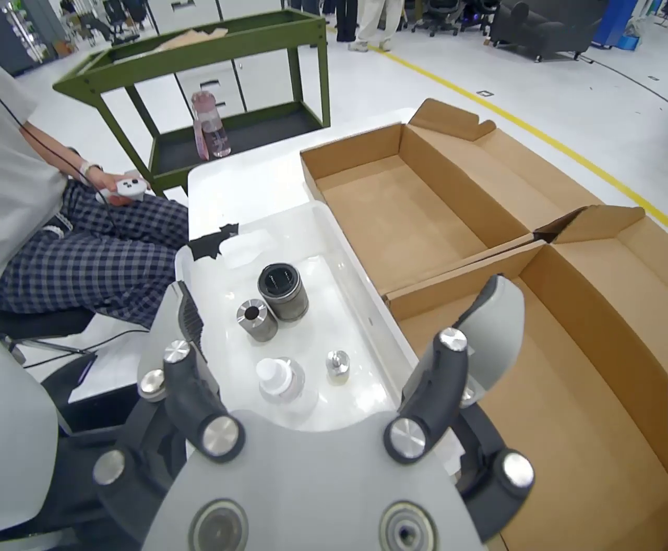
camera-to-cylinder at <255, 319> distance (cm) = 29.2
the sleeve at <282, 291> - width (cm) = 4.7
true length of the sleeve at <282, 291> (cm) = 8.1
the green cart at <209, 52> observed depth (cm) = 62.4
